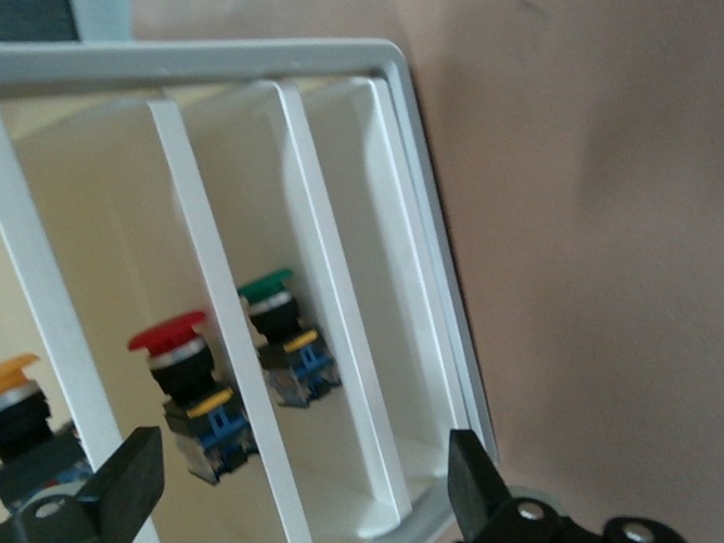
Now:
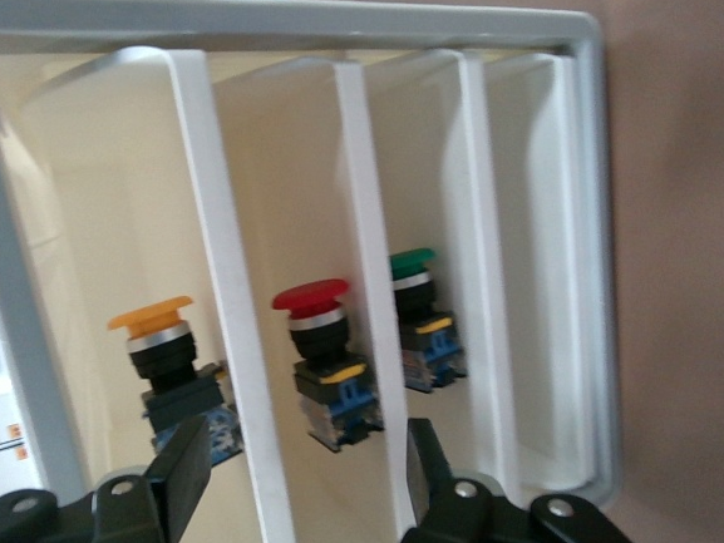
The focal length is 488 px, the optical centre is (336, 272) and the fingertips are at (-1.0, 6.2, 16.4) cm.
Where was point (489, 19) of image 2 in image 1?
[296, 50]
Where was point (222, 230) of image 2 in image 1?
[42, 277]
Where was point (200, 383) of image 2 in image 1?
[55, 442]
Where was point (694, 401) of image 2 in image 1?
[538, 367]
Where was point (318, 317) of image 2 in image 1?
[176, 352]
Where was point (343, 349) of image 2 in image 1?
[210, 379]
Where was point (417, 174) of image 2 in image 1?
[265, 201]
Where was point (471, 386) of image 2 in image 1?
[346, 393]
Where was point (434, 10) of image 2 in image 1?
[236, 46]
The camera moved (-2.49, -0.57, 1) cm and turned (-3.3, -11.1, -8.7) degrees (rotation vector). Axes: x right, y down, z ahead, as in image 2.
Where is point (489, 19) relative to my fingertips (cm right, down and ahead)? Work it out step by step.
Same point in image 1: (296, 50)
Lens distortion: small
With the camera's turn undone = (296, 50) rotated by (3.3, 11.1, 8.7) degrees = (428, 16)
Shift in x = 428 − 489 = -61 px
Pixels from centre = 428 − 336 = 92 px
Depth = (focal length × move right − pixels from centre × move ahead) / shift = (488 × (-2.49) − 92 × 1) / (-61) = (-1215.12 − 92) / (-61) = -1307.12 / (-61) = 21.4 cm
Right of the camera ≈ 6.8 cm
Down from the camera ≈ -11.2 cm
Offset = (right, down, depth) − fingertips = (6.8, -11.2, 21.4) − (-1.0, 6.2, 16.4) = (7.8, -17.4, 5.0) cm
Would closing now pinch that exact spot? no
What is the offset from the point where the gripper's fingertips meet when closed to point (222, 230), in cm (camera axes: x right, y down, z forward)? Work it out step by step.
Same point in image 1: (42, 277)
Lens distortion: small
With the camera's turn undone = (42, 277) rotated by (3.3, 11.1, 8.7) degrees = (162, 216)
Shift in x = 162 − 222 = -60 px
Pixels from centre = 162 − 336 = -174 px
Depth = (focal length × move right − pixels from centre × move ahead) / shift = (488 × (-2.49) − (-174) × 1) / (-60) = (-1215.12 − (-174)) / (-60) = -1041.12 / (-60) = 17.4 cm
Right of the camera = (x − centre x) × depth / focal length = (222 − 336) × 17.4 / 488 = -4.1 cm
Down from the camera = (y − centre y) × depth / focal length = (230 − 272) × 17.4 / 488 = -1.5 cm
Offset = (right, down, depth) − fingertips = (-4.1, -1.5, 17.4) − (-1.0, 6.2, 16.4) = (-3.1, -7.7, 1.0) cm
Would closing now pinch that exact spot? no
